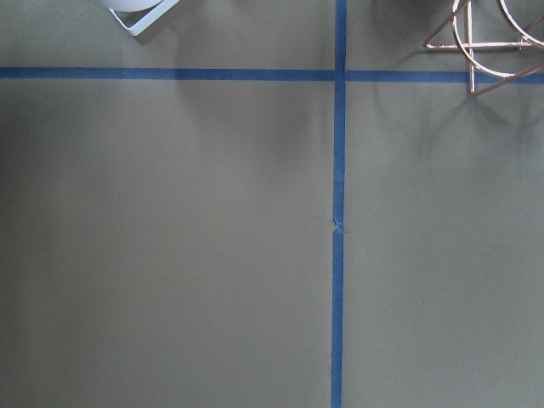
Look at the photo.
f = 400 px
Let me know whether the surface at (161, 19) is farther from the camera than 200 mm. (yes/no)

yes

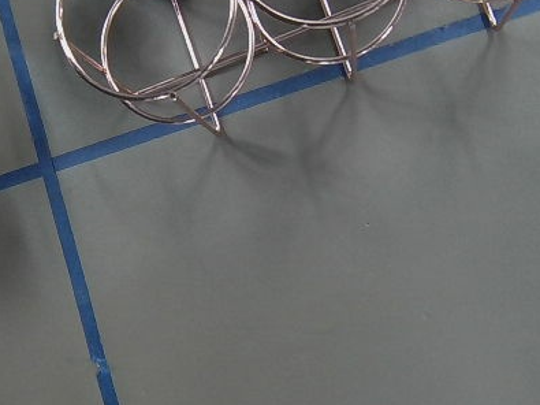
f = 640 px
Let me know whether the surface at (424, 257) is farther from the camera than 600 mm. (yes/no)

no

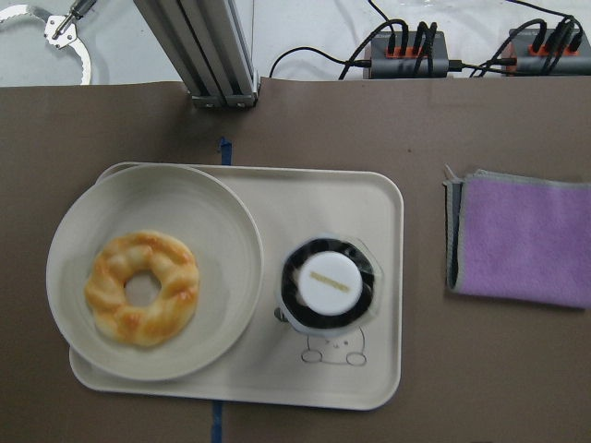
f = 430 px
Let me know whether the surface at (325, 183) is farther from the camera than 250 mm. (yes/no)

yes

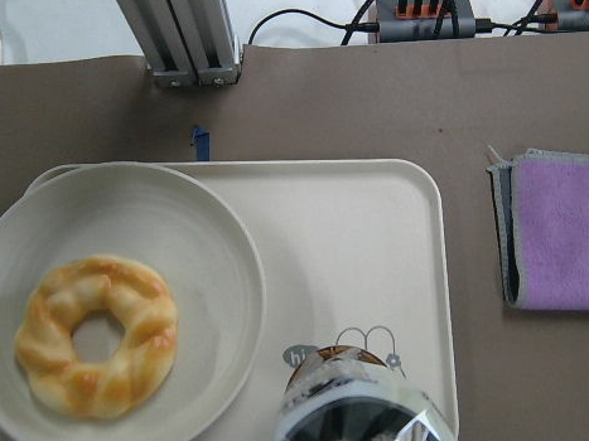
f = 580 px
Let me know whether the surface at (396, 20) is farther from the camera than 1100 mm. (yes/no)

no

